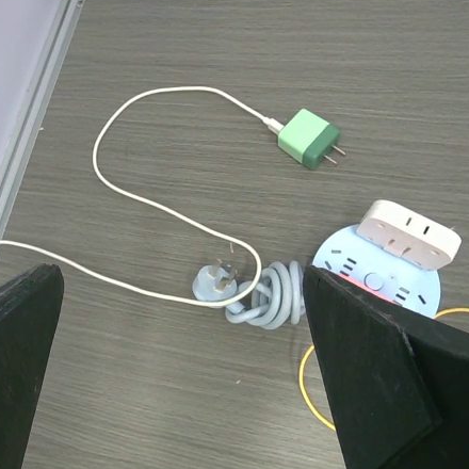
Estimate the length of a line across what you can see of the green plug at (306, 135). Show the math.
Real size ≈ 4.8 cm
Endpoints: (289, 121), (328, 154)
Size in the image = sqrt((328 - 289)^2 + (154 - 121)^2) = 51 px
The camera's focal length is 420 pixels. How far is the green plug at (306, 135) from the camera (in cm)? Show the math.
Depth = focal length * real size / size in the image = 420 * 4.8 / 51 = 39.5 cm
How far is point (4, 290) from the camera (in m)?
0.11
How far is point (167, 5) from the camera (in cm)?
50.6
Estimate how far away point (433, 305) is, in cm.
32.1
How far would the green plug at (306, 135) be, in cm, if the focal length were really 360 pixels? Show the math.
Depth = focal length * real size / size in the image = 360 * 4.8 / 51 = 33.9 cm
